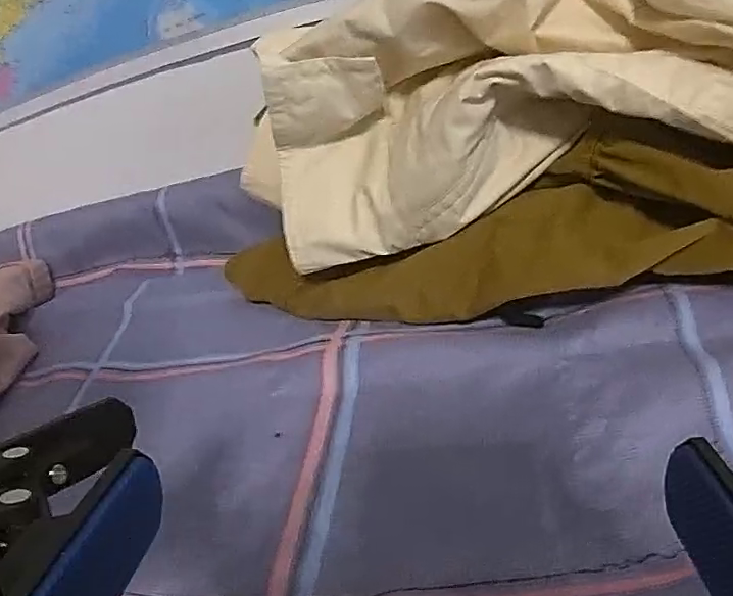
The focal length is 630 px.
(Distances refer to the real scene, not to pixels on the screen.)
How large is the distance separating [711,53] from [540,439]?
188mm

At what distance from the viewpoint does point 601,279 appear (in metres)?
0.27

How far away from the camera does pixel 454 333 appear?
30.8cm

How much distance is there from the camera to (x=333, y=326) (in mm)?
342

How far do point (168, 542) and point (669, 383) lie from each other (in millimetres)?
221

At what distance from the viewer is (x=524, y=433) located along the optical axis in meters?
0.25

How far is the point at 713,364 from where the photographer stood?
24.3 cm

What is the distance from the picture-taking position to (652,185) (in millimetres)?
264

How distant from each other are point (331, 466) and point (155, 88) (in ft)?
1.06

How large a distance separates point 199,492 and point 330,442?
0.206 feet

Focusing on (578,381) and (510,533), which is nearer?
(510,533)

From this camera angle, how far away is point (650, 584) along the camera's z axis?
177mm

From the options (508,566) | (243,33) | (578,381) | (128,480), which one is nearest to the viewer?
(128,480)

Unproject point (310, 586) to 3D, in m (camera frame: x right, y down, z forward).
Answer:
(-0.022, 0.105, 0.213)

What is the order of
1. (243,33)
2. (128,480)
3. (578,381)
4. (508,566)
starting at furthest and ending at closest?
(243,33) > (578,381) > (508,566) > (128,480)

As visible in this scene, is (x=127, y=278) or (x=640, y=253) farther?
(x=127, y=278)

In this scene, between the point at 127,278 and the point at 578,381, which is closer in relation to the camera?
the point at 578,381

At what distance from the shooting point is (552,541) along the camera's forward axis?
0.20 m

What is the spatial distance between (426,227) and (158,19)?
0.26 m

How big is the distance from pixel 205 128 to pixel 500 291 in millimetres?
271

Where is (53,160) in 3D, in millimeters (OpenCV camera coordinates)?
(-271, -115, 487)

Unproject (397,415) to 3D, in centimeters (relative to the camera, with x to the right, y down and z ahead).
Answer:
(1.3, 5.1, 27.0)

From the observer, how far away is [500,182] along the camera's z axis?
0.993 feet
